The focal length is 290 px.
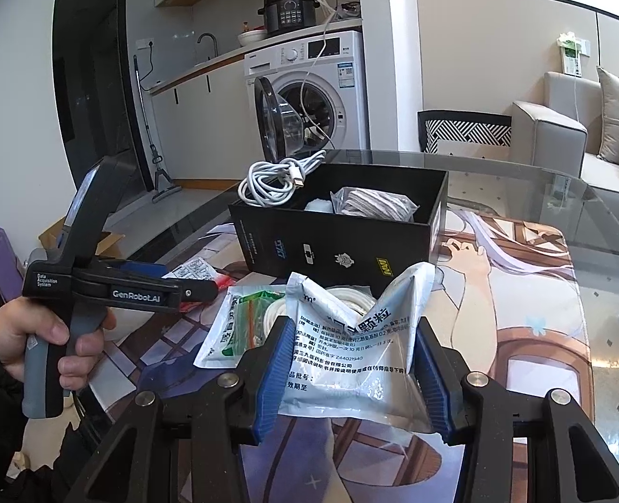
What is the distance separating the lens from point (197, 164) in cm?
196.1

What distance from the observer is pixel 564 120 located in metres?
0.587

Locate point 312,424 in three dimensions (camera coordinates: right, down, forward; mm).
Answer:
(-1, 101, 149)

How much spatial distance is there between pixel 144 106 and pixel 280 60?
1403 mm

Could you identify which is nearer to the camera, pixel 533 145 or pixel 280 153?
pixel 533 145

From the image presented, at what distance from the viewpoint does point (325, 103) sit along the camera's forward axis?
1.153 m

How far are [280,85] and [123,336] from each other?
1.274m

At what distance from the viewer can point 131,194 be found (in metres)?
2.172

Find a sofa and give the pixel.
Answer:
(604, 171)

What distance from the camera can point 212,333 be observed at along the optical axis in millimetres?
219

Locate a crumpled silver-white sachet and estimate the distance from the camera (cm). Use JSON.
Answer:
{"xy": [352, 361], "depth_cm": 10.4}

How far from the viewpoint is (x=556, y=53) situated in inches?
31.58

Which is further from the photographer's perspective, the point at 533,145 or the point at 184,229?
the point at 533,145

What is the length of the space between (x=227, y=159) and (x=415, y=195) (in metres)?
1.731

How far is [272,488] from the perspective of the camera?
0.384 feet

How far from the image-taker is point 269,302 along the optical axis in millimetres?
214

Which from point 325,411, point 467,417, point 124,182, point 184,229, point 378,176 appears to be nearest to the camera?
point 467,417

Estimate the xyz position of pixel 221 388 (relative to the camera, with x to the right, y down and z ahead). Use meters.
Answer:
(-0.026, 0.038, 0.073)

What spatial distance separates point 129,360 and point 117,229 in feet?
6.473
